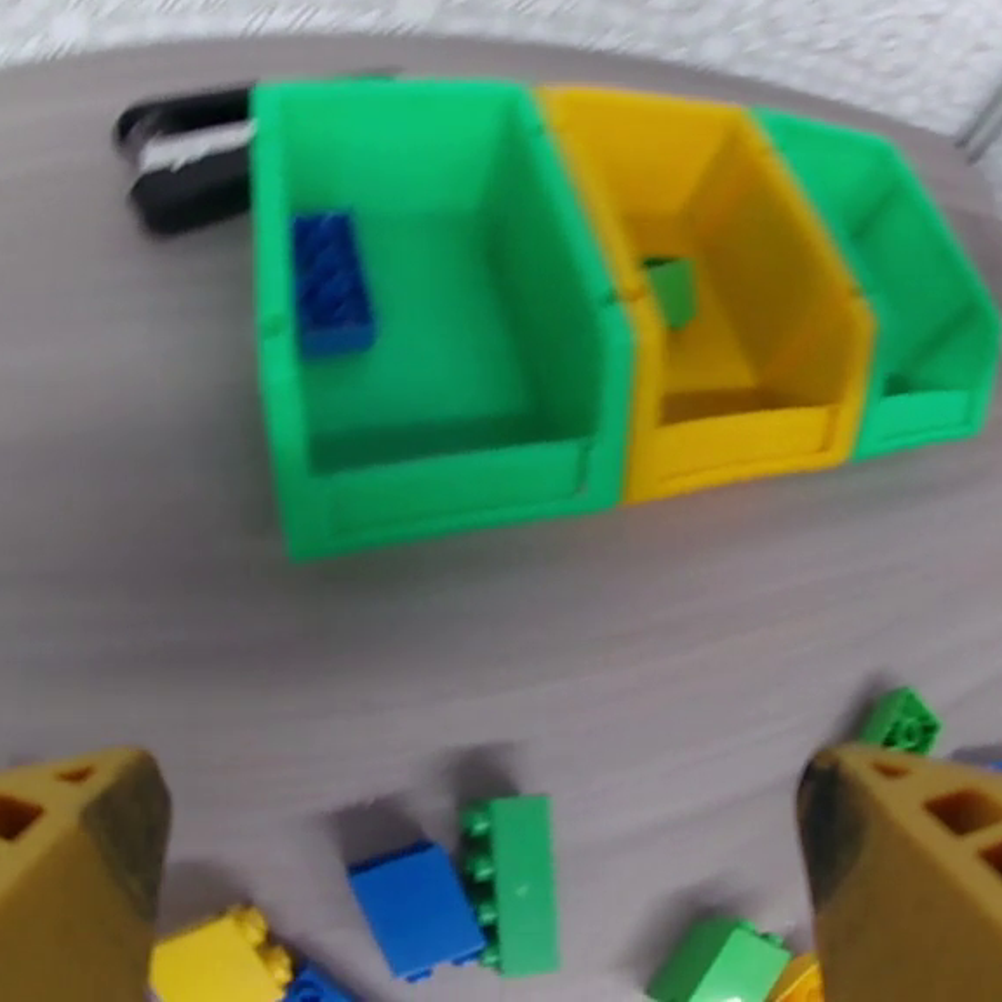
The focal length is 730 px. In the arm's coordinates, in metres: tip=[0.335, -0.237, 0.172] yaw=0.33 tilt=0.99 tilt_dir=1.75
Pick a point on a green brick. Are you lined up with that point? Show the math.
Green brick: at (728, 959)
Going straight down, the gripper lands at: (368, 806)
Error right in the picture ≈ 0.123 m
Error up in the picture ≈ -0.066 m
Picture right, in the arm's axes = (cos(yaw), sin(yaw)) = (cos(0.33), sin(0.33)) = (0.946, 0.324)
Picture up, in the arm's axes = (-sin(yaw), cos(yaw)) = (-0.324, 0.946)
Move = error right × picture right + error up × picture up = 0.123 × (0.946, 0.324) + (-0.066) × (-0.324, 0.946) = (0.138, -0.023) m
Target = tip + move = (0.335, -0.237) + (0.138, -0.023) = (0.473, -0.260) m
Distance to move = √(0.138² + (-0.023)²) = 0.140 m
Lined up (within 0.02 m)? 0.140 ≥ 0.02, so no
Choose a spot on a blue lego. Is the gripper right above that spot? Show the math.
Blue lego: at (413, 900)
Going straight down, the gripper lands at: (368, 806)
Error right in the picture ≈ 0.011 m
Error up in the picture ≈ -0.031 m
Picture right, in the arm's axes = (cos(yaw), sin(yaw)) = (cos(0.33), sin(0.33)) = (0.946, 0.324)
Picture up, in the arm's axes = (-sin(yaw), cos(yaw)) = (-0.324, 0.946)
Move = error right × picture right + error up × picture up = 0.011 × (0.946, 0.324) + (-0.031) × (-0.324, 0.946) = (0.020, -0.026) m
Target = tip + move = (0.335, -0.237) + (0.020, -0.026) = (0.355, -0.263) m
Distance to move = √(0.020² + (-0.026)²) = 0.033 m
Lined up (within 0.02 m)? 0.033 ≥ 0.02, so no
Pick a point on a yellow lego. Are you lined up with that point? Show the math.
Yellow lego: at (220, 959)
Going straight down, the gripper lands at: (368, 806)
Error right in the picture ≈ -0.048 m
Error up in the picture ≈ -0.057 m
Picture right, in the arm's axes = (cos(yaw), sin(yaw)) = (cos(0.33), sin(0.33)) = (0.946, 0.324)
Picture up, in the arm's axes = (-sin(yaw), cos(yaw)) = (-0.324, 0.946)
Move = error right × picture right + error up × picture up = -0.048 × (0.946, 0.324) + (-0.057) × (-0.324, 0.946) = (-0.027, -0.069) m
Target = tip + move = (0.335, -0.237) + (-0.027, -0.069) = (0.308, -0.306) m
Distance to move = √((-0.027)² + (-0.069)²) = 0.074 m
Lined up (within 0.02 m)? 0.074 ≥ 0.02, so no
